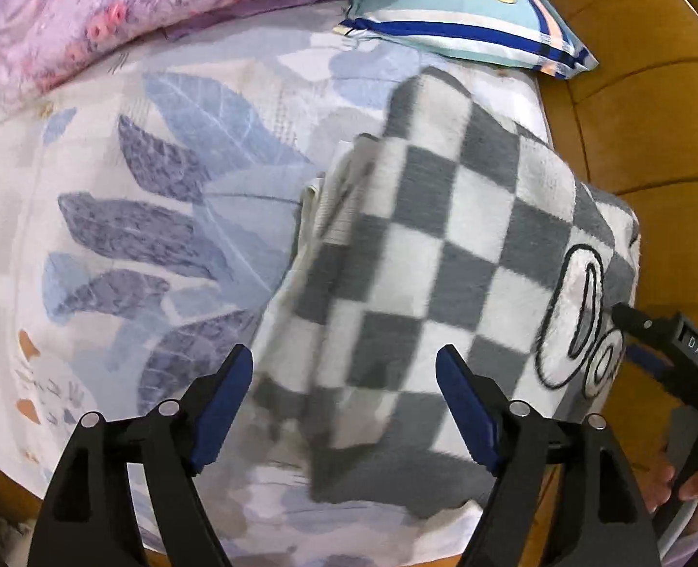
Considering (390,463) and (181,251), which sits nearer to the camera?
(390,463)

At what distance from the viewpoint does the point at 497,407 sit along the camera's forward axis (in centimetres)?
7.8

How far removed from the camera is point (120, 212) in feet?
0.810

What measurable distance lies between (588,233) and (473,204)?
83 mm

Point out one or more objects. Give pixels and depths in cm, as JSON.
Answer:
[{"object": "folded sweater", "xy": [446, 269], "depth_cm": 15.0}, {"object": "bed", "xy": [150, 192], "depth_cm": 25.5}]

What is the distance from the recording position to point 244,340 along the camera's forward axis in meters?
0.275

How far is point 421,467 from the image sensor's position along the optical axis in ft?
0.534

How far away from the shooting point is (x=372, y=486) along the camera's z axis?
0.555 feet

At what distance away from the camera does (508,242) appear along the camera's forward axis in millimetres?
148

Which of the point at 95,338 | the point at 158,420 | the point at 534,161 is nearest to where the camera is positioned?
the point at 158,420

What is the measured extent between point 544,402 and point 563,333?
0.045 meters

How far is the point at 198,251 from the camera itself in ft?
0.878

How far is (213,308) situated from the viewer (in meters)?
0.269

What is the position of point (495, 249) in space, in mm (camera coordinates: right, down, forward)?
(81, -18, 149)

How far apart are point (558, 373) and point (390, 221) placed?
0.140 meters

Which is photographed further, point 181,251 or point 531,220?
point 181,251

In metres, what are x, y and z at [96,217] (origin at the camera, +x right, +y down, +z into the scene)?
(-0.283, -0.072, 0.238)

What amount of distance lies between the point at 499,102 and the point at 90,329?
1.968 feet
